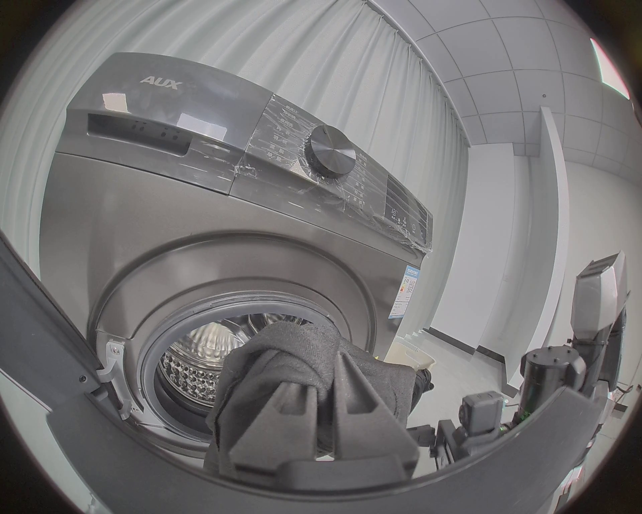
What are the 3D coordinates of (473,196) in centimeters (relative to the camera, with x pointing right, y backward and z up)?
(200.9, -174.3, 78.3)

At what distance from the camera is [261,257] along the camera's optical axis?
0.583 feet

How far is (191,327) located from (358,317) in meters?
0.238

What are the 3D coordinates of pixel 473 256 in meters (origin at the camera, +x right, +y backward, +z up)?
(1.914, -1.738, 0.001)

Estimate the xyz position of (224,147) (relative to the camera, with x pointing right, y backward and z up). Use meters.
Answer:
(-0.081, -0.121, 0.093)

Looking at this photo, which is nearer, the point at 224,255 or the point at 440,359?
the point at 224,255

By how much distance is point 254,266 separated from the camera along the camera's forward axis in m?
0.177

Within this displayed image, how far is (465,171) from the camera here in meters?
1.735

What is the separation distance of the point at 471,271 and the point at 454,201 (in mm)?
903

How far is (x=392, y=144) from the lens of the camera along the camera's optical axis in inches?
37.97

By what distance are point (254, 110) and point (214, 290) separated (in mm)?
183

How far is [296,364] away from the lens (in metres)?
0.069

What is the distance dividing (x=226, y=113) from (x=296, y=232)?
0.134 metres

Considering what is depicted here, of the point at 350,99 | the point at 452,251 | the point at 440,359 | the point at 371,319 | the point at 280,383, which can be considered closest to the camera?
the point at 280,383

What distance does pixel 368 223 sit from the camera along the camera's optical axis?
0.229 metres

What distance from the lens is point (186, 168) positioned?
11.4 cm

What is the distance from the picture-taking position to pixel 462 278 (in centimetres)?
182.9

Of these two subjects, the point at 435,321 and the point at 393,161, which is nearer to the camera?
the point at 393,161

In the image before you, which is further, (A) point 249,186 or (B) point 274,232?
(B) point 274,232

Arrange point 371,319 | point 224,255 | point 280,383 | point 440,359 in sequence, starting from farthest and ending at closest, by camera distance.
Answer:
point 440,359 → point 371,319 → point 224,255 → point 280,383

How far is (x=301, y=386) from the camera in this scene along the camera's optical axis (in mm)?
62

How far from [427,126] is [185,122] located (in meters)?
1.775

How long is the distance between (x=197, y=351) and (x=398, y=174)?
53.50 inches
